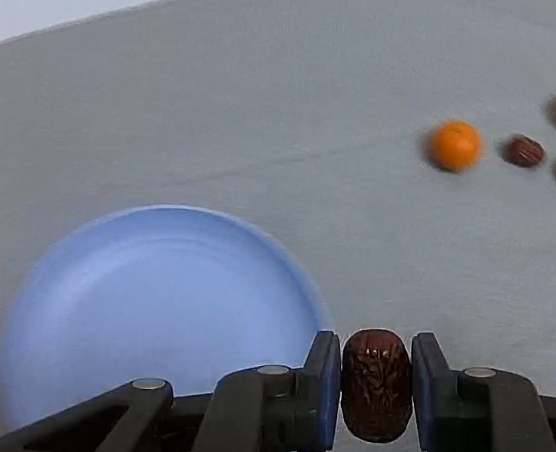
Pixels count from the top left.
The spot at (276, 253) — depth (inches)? Approximately 14 inches.
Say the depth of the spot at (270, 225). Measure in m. Approximately 0.39 metres.
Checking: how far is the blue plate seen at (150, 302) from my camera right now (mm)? Approximately 346 millimetres.
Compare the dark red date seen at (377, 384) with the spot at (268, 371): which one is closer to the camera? The spot at (268, 371).
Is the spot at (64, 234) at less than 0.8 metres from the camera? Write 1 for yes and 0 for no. 1
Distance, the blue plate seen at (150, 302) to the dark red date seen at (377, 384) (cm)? Approximately 24 centimetres.
